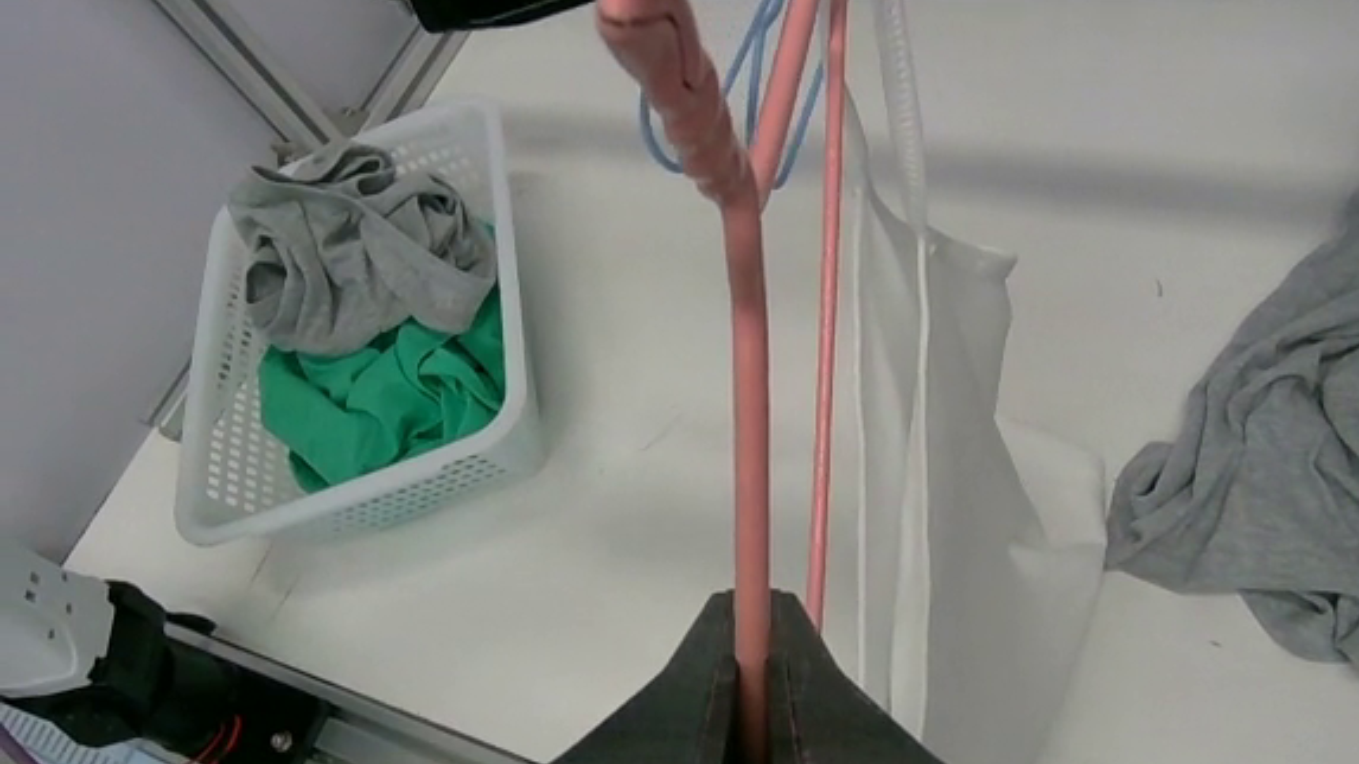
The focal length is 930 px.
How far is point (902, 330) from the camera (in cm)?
27.3
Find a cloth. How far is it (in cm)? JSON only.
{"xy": [366, 247], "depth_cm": 64.3}
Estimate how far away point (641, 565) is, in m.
0.63
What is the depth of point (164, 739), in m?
0.61
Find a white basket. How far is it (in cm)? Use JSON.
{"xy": [240, 492], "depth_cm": 66.3}
